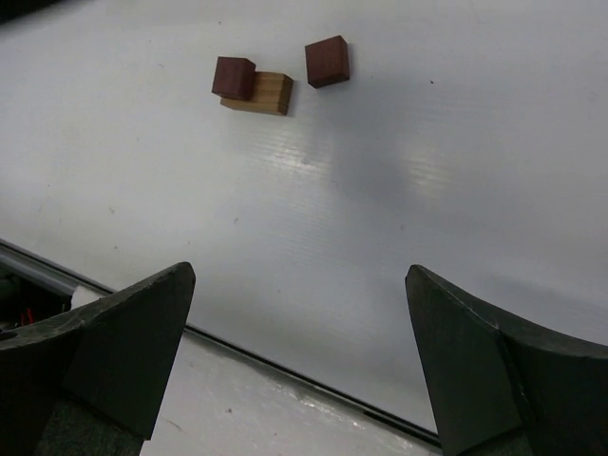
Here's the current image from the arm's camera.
- What's the range from the camera to the light wood block at pixel <271, 97>? Round it.
- Approx. 30 centimeters
- How about the brown block at pixel <328, 66>, does it exceed 1.3 centimeters across?
- Yes
